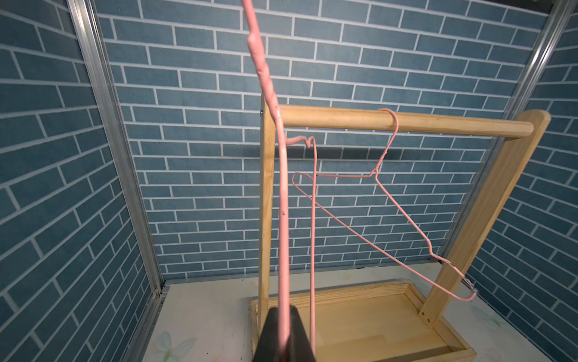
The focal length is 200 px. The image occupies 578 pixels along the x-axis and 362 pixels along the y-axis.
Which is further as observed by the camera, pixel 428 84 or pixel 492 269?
pixel 492 269

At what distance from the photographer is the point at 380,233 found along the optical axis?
819 mm

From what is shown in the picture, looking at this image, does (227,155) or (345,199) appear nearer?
(227,155)

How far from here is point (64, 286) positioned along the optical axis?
14.62 inches

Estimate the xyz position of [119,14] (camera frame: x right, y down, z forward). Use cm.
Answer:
(-34.4, -35.6, 42.9)

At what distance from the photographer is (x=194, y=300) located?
0.646 m

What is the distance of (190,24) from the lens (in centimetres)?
45.5

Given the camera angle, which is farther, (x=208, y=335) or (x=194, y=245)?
(x=194, y=245)

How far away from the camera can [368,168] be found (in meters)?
0.686

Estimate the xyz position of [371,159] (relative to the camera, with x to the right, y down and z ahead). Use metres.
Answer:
(0.297, -0.105, 0.673)

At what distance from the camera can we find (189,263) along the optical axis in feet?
2.372

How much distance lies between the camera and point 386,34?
1.723 ft

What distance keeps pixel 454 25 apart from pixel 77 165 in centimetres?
95.6

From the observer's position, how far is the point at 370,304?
2.195 feet

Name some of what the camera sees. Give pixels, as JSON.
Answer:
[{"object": "bare pink hanger", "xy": [283, 204]}]

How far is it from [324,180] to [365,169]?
14.7 cm

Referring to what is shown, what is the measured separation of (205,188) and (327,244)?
0.493 metres

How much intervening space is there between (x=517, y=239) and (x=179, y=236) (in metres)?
1.137
